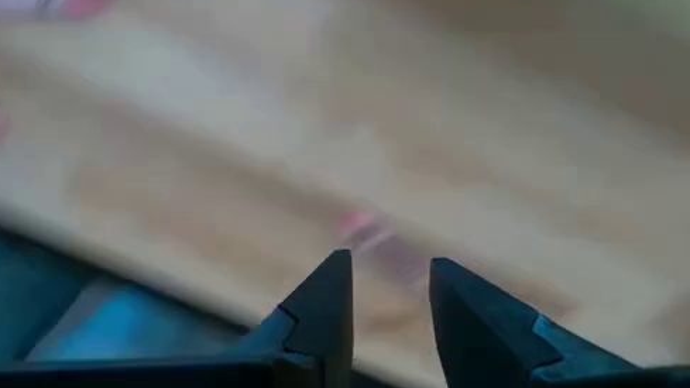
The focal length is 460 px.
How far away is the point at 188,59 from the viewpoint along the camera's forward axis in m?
0.206

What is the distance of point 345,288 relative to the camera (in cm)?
8.6

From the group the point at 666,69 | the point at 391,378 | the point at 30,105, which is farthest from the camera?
the point at 391,378

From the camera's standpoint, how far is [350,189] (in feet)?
0.734

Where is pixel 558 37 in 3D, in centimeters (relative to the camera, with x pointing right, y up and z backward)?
(8.5, 6.2, -17.9)

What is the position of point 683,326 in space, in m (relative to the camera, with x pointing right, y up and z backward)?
(0.178, -0.070, -0.232)

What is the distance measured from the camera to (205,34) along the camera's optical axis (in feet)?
0.654

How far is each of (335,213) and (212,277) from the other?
3.35 inches

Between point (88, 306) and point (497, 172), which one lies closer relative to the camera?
point (497, 172)

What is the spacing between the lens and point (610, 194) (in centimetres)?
20.5

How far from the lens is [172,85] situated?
0.696 ft

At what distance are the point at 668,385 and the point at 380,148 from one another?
0.180m

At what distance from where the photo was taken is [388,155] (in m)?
0.213

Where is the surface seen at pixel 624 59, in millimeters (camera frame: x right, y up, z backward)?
(112, 54, -179)

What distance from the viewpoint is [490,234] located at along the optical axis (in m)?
0.224

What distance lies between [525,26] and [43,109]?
0.743 ft

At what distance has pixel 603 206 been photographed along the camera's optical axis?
208 millimetres

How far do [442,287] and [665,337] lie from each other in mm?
216

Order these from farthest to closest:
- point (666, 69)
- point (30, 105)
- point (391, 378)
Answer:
point (391, 378)
point (30, 105)
point (666, 69)

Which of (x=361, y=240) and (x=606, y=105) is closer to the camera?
(x=606, y=105)

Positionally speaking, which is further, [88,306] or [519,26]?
[88,306]

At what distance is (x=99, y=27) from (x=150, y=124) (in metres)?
0.047

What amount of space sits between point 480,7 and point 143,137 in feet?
0.544
